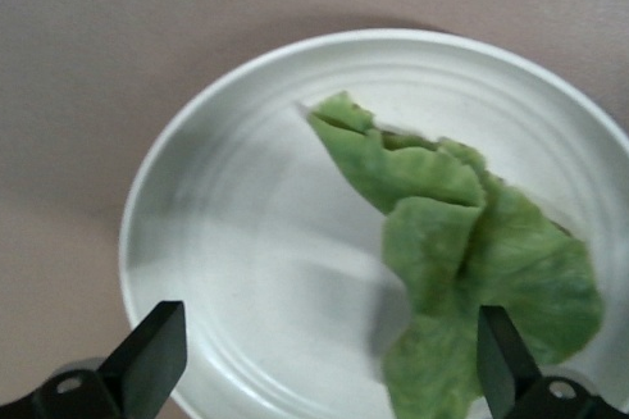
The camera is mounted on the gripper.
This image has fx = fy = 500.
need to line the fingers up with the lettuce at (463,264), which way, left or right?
Right.
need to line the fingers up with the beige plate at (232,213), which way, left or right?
Left.
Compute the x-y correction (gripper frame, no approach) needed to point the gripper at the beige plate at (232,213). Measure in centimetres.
4.1 cm left, 3.2 cm up.
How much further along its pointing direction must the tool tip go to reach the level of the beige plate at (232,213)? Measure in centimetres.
Around 3.2 cm.
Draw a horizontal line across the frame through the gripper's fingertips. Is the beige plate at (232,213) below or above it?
Above.
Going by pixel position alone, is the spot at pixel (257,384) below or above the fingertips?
Below.
